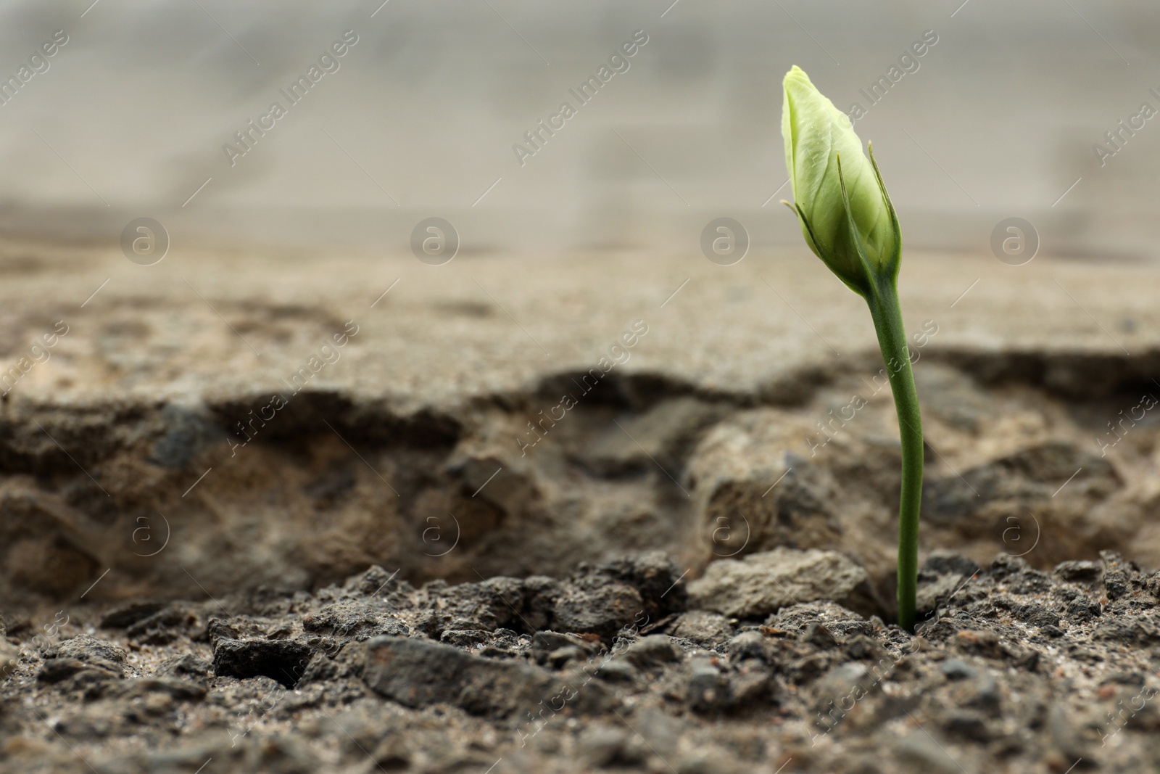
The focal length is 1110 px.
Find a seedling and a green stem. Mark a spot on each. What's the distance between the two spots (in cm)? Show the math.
Seedling: pixel (866, 269), depth ≈ 17.2 cm
Green stem: pixel (908, 437), depth ≈ 18.3 cm
Gap in the image plane ≈ 2.8 cm
Depth gap = 18.3 − 17.2 = 1.1 cm
Total distance = √(gap in the image plane² + depth gap²) = √(2.8² + 1.1²) = 3.0 cm
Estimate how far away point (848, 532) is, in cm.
23.3
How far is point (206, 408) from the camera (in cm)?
23.9
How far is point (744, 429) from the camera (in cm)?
24.8
